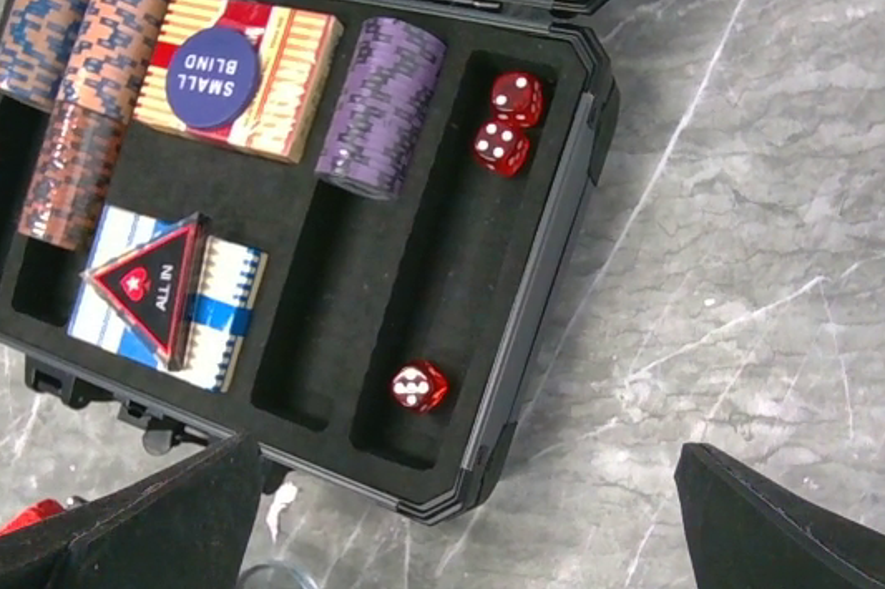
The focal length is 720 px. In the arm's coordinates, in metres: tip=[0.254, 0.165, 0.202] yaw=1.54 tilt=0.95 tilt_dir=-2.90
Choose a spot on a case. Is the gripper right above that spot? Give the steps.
Case: pixel (409, 279)
Where the gripper would land: (629, 416)
Error right in the picture ≈ -0.084 m
Error up in the picture ≈ 0.058 m
Picture right, in the arm's axes = (cos(yaw), sin(yaw)) = (cos(1.54), sin(1.54)) = (0.031, 1.000)
Picture up, in the arm's axes = (-sin(yaw), cos(yaw)) = (-1.000, 0.031)
Move = error right · picture right + error up · picture up = -0.084 · (0.031, 1.000) + 0.058 · (-1.000, 0.031) = (-0.061, -0.082) m
Goal = tip + move = (0.254, 0.165) + (-0.061, -0.082) = (0.193, 0.083) m
Distance to move = √((-0.061)² + (-0.082)²) = 0.102 m
Lined up (within 0.02 m)? 0.102 ≥ 0.02, so no
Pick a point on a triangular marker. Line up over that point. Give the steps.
Triangular marker: pixel (145, 282)
Where the gripper would land: (629, 416)
Error right in the picture ≈ -0.199 m
Error up in the picture ≈ 0.059 m
Picture right, in the arm's axes = (cos(yaw), sin(yaw)) = (cos(1.54), sin(1.54)) = (0.031, 1.000)
Picture up, in the arm's axes = (-sin(yaw), cos(yaw)) = (-1.000, 0.031)
Move = error right · picture right + error up · picture up = -0.199 · (0.031, 1.000) + 0.059 · (-1.000, 0.031) = (-0.065, -0.197) m
Goal = tip + move = (0.254, 0.165) + (-0.065, -0.197) = (0.189, -0.032) m
Distance to move = √((-0.065)² + (-0.197)²) = 0.207 m
Lined up before the move (within 0.02 m)? 0.207 ≥ 0.02, so no
